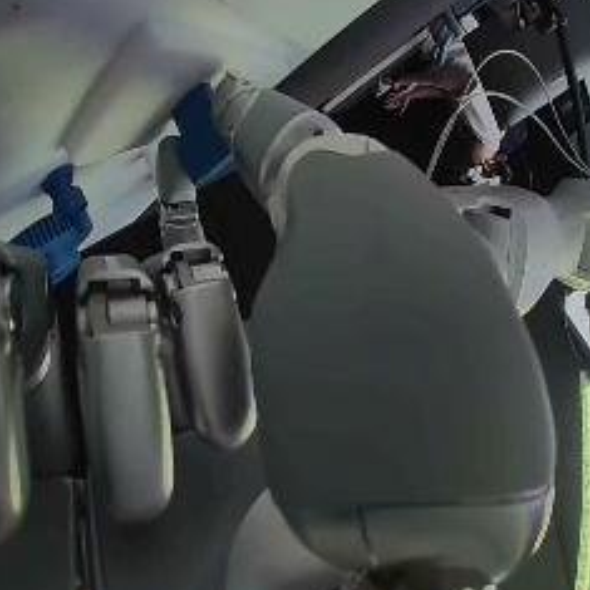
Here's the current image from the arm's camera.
Operator: Quick one: point <43, 74> or point <41, 179>, which is farther out from the camera?
Robot: Point <41, 179>.
Operator: Depth reading at point <239, 48>? (Unit: m)
Robot: 0.116 m.
Operator: What is the true 3D distance from point <48, 154> to point <239, 48>? (Unit: m)
Robot: 0.079 m.
Operator: What depth does the camera see point <71, 217> at? (Unit: m)
Robot: 0.114 m.
Operator: Find the distance between point <96, 119> and the camera. (Unit: m)
Robot: 0.086 m.
Operator: Point <71, 217> to point <171, 33>, how far? (Unit: m)
Robot: 0.075 m.
